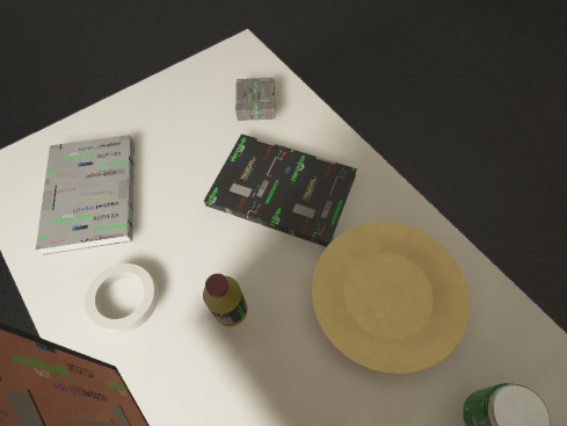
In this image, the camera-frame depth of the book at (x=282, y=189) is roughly 0.740 metres.
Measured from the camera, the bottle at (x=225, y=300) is 0.559 metres away.
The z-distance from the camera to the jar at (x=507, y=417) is 0.475 metres.
